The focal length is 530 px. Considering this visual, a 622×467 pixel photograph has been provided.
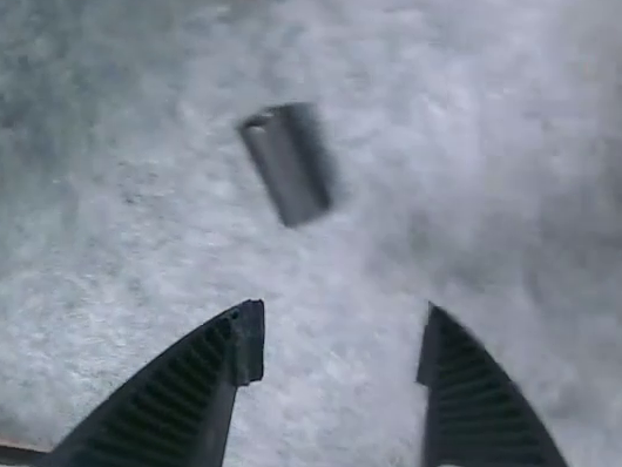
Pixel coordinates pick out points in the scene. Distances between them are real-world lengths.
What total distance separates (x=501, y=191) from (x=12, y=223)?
168 millimetres

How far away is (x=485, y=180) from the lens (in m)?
0.172

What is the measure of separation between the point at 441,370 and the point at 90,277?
0.465ft

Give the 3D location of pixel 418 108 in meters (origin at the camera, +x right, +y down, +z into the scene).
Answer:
(0.033, -0.038, 0.162)

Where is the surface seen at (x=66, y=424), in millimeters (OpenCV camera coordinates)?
(-108, 85, 235)

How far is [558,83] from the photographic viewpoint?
0.157m

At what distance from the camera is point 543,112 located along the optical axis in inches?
6.35

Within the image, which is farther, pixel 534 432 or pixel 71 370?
pixel 71 370

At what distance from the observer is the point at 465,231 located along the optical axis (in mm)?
181

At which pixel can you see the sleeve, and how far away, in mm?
[288,166], 169 mm

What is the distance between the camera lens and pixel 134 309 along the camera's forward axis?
20.3 cm

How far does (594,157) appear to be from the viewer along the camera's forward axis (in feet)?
0.549

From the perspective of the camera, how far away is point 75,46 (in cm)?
15.7

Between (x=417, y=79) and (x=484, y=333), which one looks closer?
(x=417, y=79)

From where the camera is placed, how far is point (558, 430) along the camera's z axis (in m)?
0.223

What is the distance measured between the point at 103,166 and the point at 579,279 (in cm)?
16.8

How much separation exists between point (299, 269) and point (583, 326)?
0.352 feet
